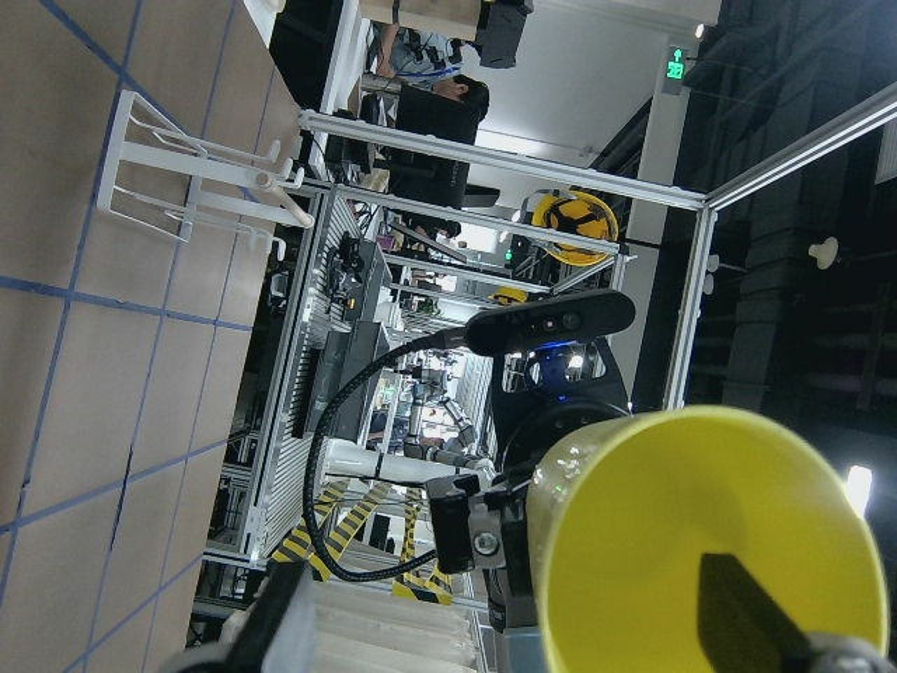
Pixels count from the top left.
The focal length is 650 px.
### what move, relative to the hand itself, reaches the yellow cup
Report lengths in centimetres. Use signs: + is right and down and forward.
[4.5, -0.2, 4.8]

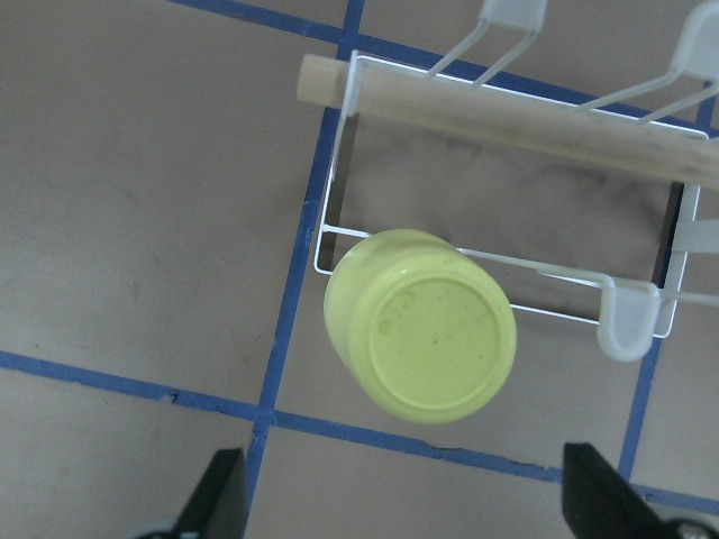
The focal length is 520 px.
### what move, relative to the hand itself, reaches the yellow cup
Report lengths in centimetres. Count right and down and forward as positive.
[0.7, -3.9, 1.4]

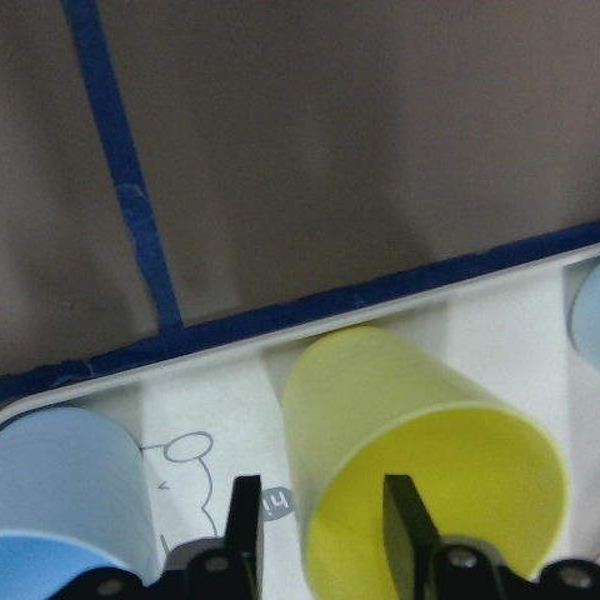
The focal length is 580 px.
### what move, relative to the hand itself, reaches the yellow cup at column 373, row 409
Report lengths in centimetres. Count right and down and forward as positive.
[1.3, -2.9, -0.2]

